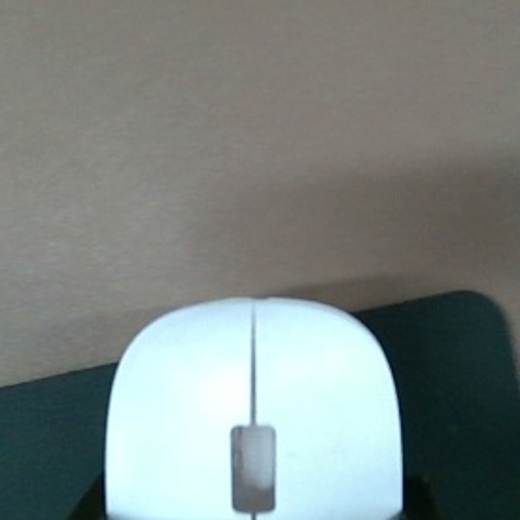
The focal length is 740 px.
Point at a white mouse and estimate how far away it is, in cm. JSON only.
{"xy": [252, 469], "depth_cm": 13.8}
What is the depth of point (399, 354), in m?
0.179
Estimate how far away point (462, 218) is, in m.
0.178
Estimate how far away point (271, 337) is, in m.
0.143
